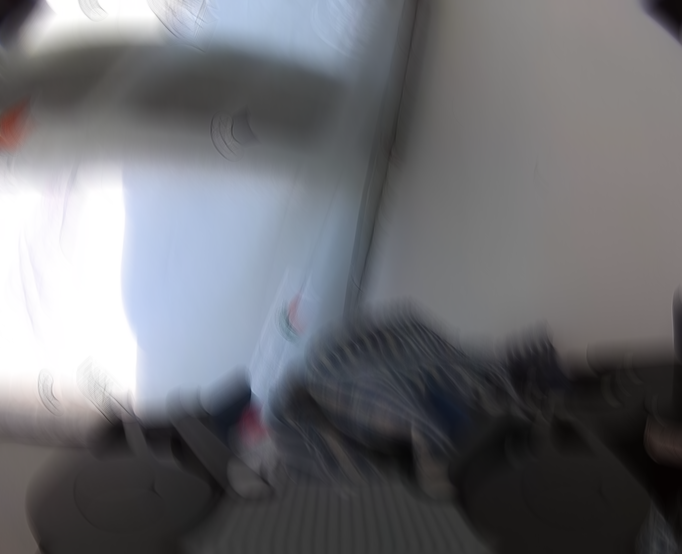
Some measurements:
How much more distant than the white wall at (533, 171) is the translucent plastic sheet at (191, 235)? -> 9.5cm
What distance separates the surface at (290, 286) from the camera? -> 42.3cm
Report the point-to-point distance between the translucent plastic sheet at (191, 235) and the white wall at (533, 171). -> 39.3cm
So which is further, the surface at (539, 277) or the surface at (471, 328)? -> The surface at (471, 328)
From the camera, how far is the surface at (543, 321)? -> 25.9cm
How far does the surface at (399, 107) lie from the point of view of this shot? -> 41.2cm
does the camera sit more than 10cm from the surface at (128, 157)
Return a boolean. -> True
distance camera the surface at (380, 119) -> 40.1cm
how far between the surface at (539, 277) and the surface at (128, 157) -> 45.7cm
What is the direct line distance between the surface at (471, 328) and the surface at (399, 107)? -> 34.6cm
